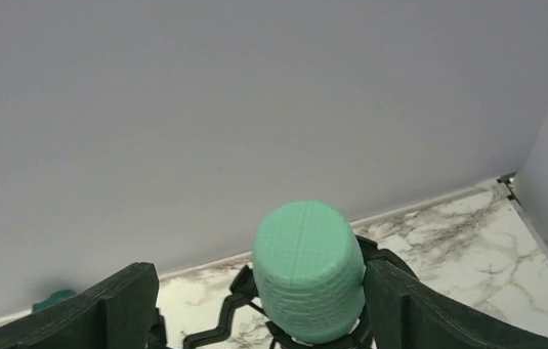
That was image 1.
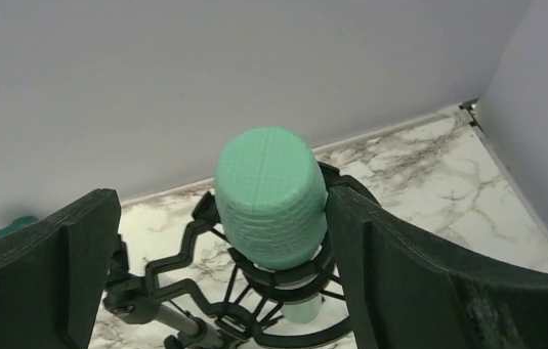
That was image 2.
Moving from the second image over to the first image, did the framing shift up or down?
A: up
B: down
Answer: A: up
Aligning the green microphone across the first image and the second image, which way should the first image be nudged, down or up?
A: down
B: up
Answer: B: up
